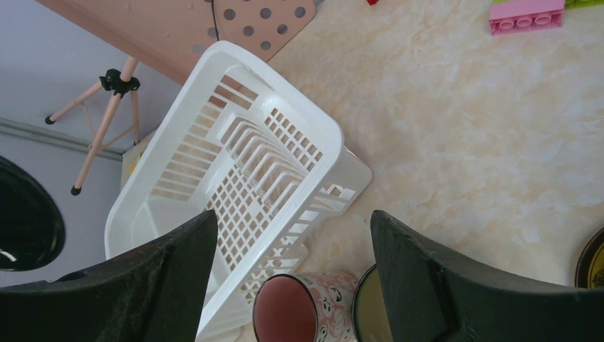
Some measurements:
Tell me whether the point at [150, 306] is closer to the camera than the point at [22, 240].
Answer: yep
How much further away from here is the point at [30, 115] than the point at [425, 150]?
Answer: 0.382 m
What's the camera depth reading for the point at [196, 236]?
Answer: 0.116 m
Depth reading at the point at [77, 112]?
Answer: 0.756 m
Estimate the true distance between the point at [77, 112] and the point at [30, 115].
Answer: 0.121 m
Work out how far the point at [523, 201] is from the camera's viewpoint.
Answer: 0.306 m
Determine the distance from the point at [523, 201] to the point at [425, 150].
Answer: 0.116 m
